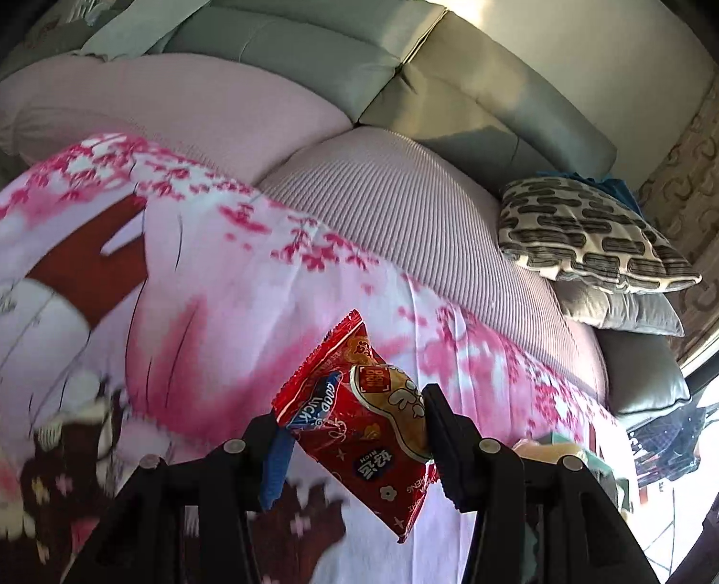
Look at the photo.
**Estimate the camera's range to the point at (579, 401).
(A) 0.315 m (B) 0.180 m (C) 0.965 m (D) 0.551 m**
A

**What's nearer the camera in this picture, the point at (444, 268) or the red snack packet near (359, 417)?
(A) the red snack packet near (359, 417) (B) the point at (444, 268)**
A

**What's the depth to the point at (532, 129)?
(A) 1.456 m (B) 0.682 m (C) 0.319 m**
B

**Under 0.4 m from the camera, the point at (536, 134)?
(A) No (B) Yes**
A

**How far is the red snack packet near (359, 417) located from the point at (401, 225)?
(A) 0.193 m (B) 0.287 m (C) 0.426 m (D) 0.633 m**
B

**What depth does the camera see the point at (391, 488) at?
(A) 0.120 m (B) 0.086 m (C) 0.169 m (D) 0.237 m**
B

**Can you see whether the point at (230, 206) or the point at (401, 225) is farther from the camera?
(A) the point at (401, 225) (B) the point at (230, 206)**
A

**Length of the straight line joining the point at (536, 134) and the point at (532, 129)?
(A) 0.010 m (B) 0.080 m (C) 0.021 m (D) 0.041 m**
C

